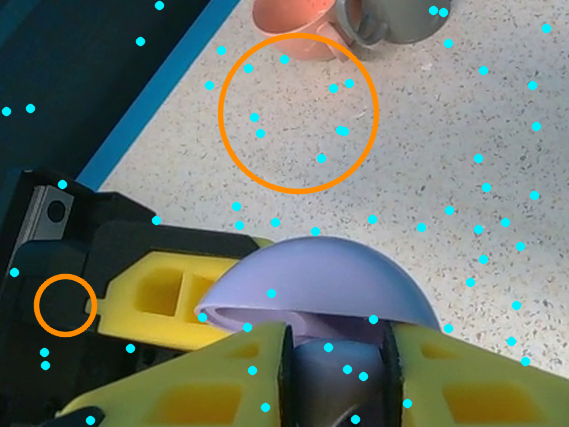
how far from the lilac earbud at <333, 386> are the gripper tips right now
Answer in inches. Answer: 0.4
